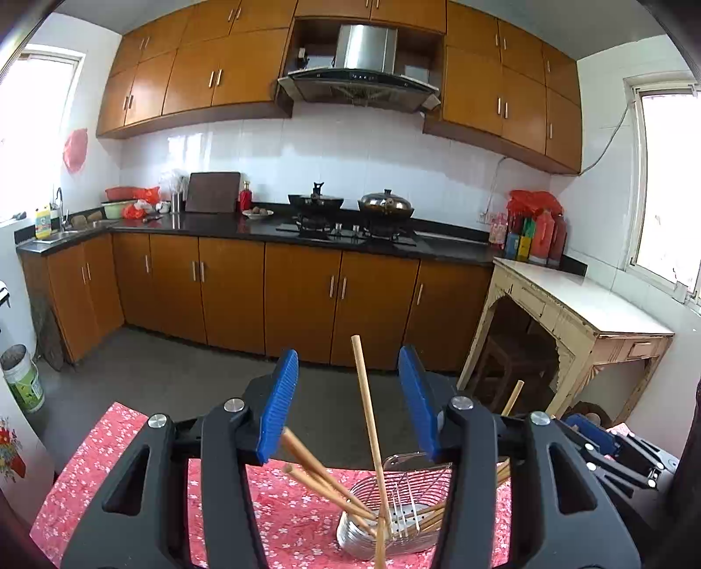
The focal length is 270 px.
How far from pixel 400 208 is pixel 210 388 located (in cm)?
137.2

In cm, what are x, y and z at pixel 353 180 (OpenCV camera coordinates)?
(2.3, -67.3, 166.9)

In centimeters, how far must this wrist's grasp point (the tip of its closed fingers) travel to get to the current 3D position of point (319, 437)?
110.9

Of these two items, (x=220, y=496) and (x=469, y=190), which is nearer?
(x=220, y=496)

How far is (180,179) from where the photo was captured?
159.9cm

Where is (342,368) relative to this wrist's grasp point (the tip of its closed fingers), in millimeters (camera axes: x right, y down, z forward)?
(-43, 453, 1395)

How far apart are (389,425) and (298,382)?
0.530 meters

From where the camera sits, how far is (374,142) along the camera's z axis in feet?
5.189

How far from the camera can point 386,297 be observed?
1334 mm

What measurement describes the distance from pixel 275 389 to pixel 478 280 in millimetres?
1390

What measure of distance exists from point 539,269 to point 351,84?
1365 mm

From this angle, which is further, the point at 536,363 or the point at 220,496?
the point at 536,363

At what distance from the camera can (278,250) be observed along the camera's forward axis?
4.113 feet

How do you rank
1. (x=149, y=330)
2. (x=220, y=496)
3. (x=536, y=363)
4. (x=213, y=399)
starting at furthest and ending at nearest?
(x=149, y=330) > (x=213, y=399) > (x=536, y=363) > (x=220, y=496)

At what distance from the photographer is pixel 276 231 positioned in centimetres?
130.3

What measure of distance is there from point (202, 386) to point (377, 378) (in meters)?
0.957

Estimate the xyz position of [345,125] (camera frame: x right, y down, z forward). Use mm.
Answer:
(-31, -1037, 1545)

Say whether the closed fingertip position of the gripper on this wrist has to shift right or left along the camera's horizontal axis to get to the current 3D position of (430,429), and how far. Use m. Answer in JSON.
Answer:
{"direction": "right", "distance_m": 0.025}

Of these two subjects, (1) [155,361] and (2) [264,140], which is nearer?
(1) [155,361]

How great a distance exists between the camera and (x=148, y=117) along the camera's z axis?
3.762 feet

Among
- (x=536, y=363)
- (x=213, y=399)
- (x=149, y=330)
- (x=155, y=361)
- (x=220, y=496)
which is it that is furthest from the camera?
(x=149, y=330)

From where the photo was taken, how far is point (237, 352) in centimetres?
151.7

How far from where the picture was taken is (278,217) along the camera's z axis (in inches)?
64.74

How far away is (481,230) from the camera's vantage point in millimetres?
1757

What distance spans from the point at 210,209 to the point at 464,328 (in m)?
1.783

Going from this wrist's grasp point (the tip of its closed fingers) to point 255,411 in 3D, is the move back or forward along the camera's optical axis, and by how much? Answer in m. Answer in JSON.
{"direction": "back", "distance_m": 0.053}

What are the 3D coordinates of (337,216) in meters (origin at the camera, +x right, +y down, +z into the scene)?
(-0.075, -0.403, 1.565)
